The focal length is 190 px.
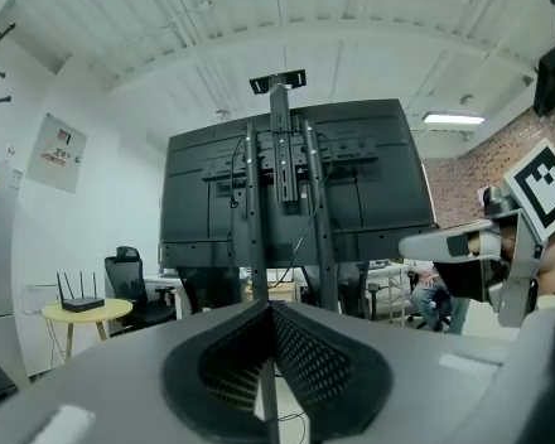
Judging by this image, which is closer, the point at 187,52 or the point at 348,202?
the point at 348,202

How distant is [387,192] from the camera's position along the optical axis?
653mm

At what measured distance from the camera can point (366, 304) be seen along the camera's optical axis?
1.38 metres

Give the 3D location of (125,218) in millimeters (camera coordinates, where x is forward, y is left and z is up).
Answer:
(1867, 1792, 10)

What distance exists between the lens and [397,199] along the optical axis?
64.2 cm

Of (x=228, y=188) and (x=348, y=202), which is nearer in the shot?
(x=348, y=202)

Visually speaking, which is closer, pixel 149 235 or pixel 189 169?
pixel 189 169

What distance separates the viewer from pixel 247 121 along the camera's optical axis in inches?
31.93

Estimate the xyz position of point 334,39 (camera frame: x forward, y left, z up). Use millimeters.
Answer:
(1209, -531, 1565)

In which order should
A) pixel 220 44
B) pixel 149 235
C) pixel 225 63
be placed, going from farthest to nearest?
pixel 149 235, pixel 225 63, pixel 220 44

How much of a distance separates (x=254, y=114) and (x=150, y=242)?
7.667 feet

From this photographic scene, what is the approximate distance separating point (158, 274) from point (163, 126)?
2138 millimetres

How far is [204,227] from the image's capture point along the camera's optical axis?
0.76m

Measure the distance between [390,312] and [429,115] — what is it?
2.53m

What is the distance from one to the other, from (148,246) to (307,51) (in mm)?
3043

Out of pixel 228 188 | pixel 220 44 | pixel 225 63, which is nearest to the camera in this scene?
pixel 228 188

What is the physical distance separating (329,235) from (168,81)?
2329 millimetres

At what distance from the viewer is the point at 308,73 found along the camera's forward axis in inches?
69.18

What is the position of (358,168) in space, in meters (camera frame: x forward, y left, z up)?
(0.681, -0.312, 0.200)

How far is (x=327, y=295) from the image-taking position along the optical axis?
0.53 m

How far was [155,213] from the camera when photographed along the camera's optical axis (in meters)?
2.53

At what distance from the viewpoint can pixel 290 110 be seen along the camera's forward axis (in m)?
0.80

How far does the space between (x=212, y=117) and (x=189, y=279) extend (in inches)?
86.71
